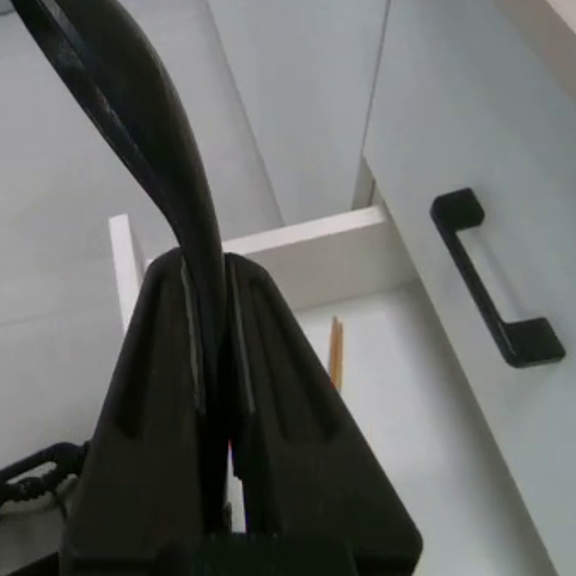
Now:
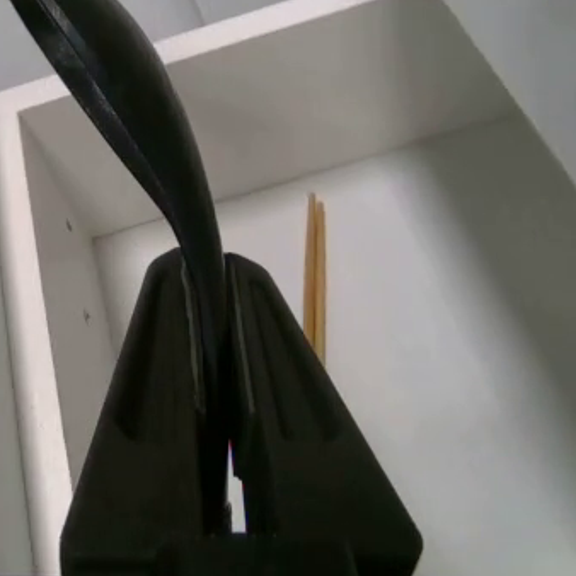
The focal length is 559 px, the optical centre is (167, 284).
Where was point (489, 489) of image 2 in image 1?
[437, 518]
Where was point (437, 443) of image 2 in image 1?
[407, 488]
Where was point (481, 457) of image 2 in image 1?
[434, 498]
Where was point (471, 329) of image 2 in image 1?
[433, 416]
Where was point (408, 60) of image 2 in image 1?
[397, 248]
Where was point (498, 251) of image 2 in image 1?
[454, 365]
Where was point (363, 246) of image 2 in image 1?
[368, 355]
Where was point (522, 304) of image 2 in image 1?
[467, 401]
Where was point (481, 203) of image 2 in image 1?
[446, 331]
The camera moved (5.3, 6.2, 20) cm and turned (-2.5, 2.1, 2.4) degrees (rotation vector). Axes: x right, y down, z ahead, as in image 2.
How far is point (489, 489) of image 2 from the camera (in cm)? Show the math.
Same point in image 1: (437, 518)
Lens distortion: small
Without the rotation = (437, 518) rotated by (2.5, -2.1, -2.4) degrees = (417, 476)
Shift in x = 417 - 489 = -72 px
Pixels from centre = 417 - 167 = 250 px
Depth = (focal length * move right - pixels from centre * move ahead) / shift = (559 * 5.3 - 250 * 20) / (-72) = (2962.7 - 5000) / (-72) = -2037.3 / (-72) = 28.3 cm
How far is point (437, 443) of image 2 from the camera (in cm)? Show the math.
Same point in image 1: (407, 488)
Lens distortion: small
Without the rotation = (407, 488) rotated by (2.5, -2.1, -2.4) degrees = (387, 449)
Shift in x = 387 - 437 = -50 px
Pixels from centre = 387 - 167 = 220 px
Depth = (focal length * move right - pixels from centre * move ahead) / shift = (559 * 5.3 - 220 * 20) / (-50) = (2962.7 - 4400) / (-50) = -1437.3 / (-50) = 28.7 cm
